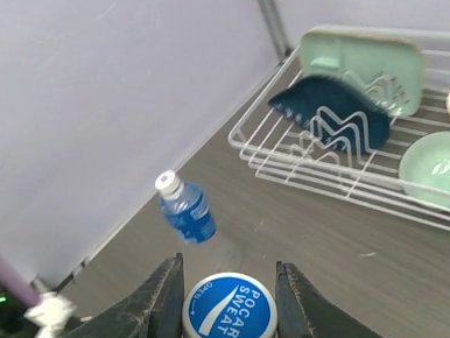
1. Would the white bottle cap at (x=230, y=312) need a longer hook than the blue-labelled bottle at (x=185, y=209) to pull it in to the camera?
no
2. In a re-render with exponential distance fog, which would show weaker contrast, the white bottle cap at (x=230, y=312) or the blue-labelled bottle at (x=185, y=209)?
the blue-labelled bottle
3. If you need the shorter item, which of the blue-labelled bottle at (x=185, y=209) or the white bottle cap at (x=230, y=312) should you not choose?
the blue-labelled bottle
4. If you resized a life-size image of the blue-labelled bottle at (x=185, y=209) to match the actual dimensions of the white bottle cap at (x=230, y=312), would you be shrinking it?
yes
